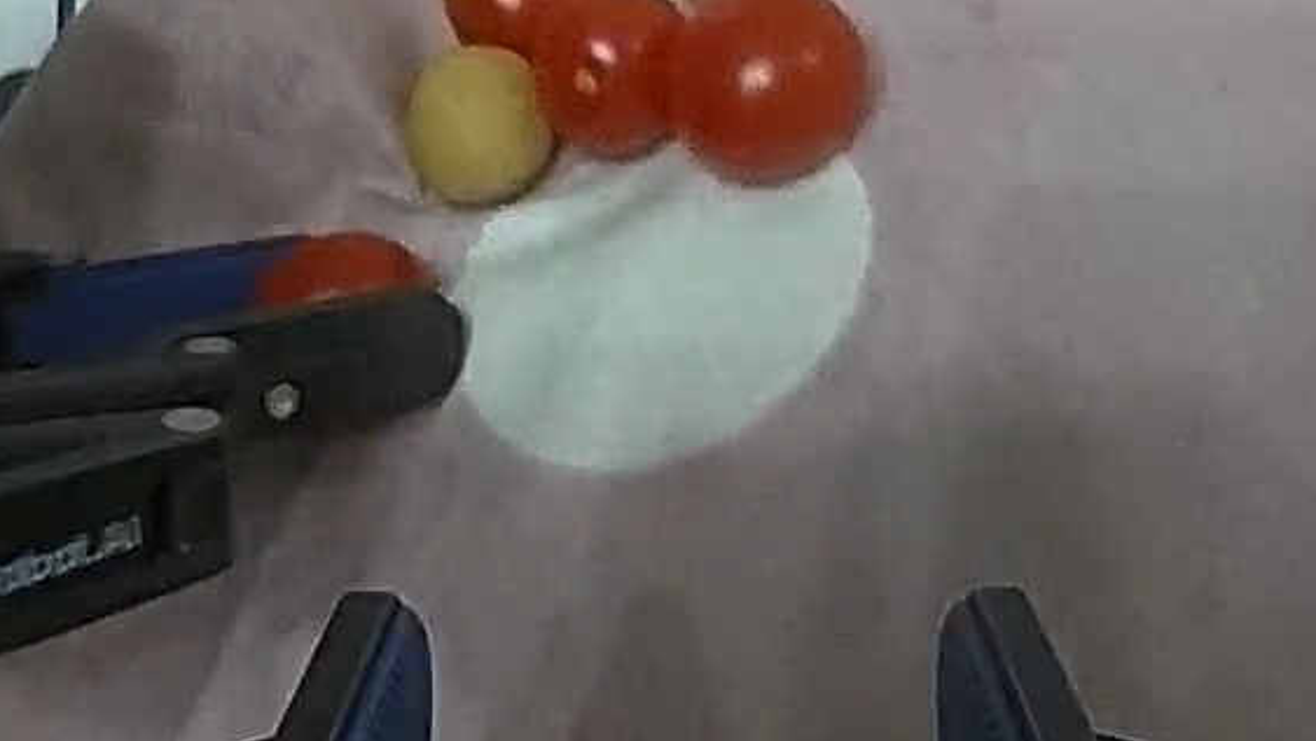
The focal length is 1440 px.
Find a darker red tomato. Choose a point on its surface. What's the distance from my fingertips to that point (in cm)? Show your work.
Where the fingertips would meet: at (707, 650), depth ≈ 12.9 cm
Darker red tomato: at (774, 71), depth ≈ 21.6 cm
Forward = object depth - fingertip depth = 21.6 - 12.9 = 8.7 cm
Right of the fingertips ≈ 1.1 cm
Down from the fingertips ≈ -6.4 cm
Distance = √(forward² + right² + down²) = √(8.7² + 1.1² + (-6.4)²) = 10.9 cm
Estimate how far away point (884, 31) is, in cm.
23.8
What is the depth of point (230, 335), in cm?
18.7
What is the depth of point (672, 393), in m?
0.21
